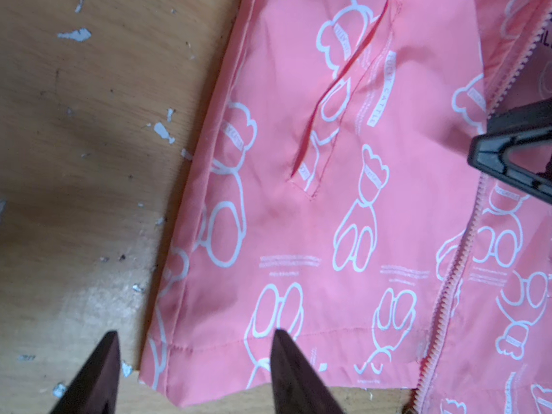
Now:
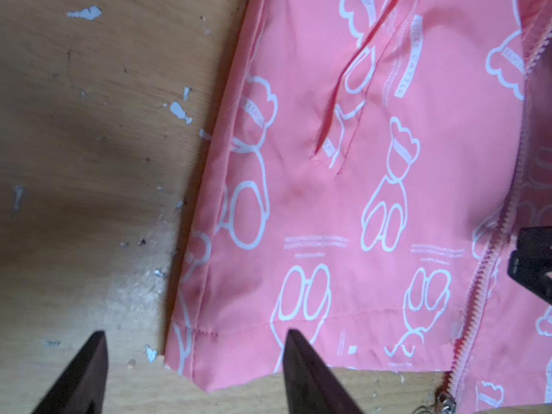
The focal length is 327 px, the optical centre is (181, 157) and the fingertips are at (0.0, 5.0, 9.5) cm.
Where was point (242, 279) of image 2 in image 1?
[218, 295]
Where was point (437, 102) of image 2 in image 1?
[406, 133]
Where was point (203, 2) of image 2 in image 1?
[189, 29]
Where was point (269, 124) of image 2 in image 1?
[248, 148]
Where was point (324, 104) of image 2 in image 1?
[301, 130]
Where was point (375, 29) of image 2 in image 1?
[350, 63]
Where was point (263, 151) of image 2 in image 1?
[242, 172]
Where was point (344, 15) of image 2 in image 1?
[321, 48]
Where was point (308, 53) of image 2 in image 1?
[287, 82]
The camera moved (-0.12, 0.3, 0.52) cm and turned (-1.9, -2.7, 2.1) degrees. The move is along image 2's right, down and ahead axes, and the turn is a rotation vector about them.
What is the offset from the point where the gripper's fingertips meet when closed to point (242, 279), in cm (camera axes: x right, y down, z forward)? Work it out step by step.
Match in image 1: (218, 295)
Lens distortion: small
Without the rotation = (218, 295) rotated by (1.9, 2.7, -2.1) degrees = (238, 282)
Parallax in x = 238 - 242 = -4 px, too small to triangulate
Depth by eye: about 14.5 cm
Right of the camera: about 2.7 cm
Down from the camera: about 5.0 cm
From the fingertips = (right, down, depth) - fingertips = (2.7, 5.0, 14.5) - (0.0, 5.0, 9.5) = (2.7, 0.0, 5.0) cm
Would closing now pinch that exact spot? no
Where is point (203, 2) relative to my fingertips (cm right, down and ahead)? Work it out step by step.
Match in image 1: (189, 29)
Lens distortion: small, but non-square pixels can throw off triangulation
Depth by eye: about 13.4 cm
Right of the camera: about 0.9 cm
Down from the camera: about -5.9 cm
From the fingertips = (right, down, depth) - fingertips = (0.9, -5.9, 13.4) - (0.0, 5.0, 9.5) = (0.9, -10.9, 3.9) cm
Would closing now pinch that exact spot? no
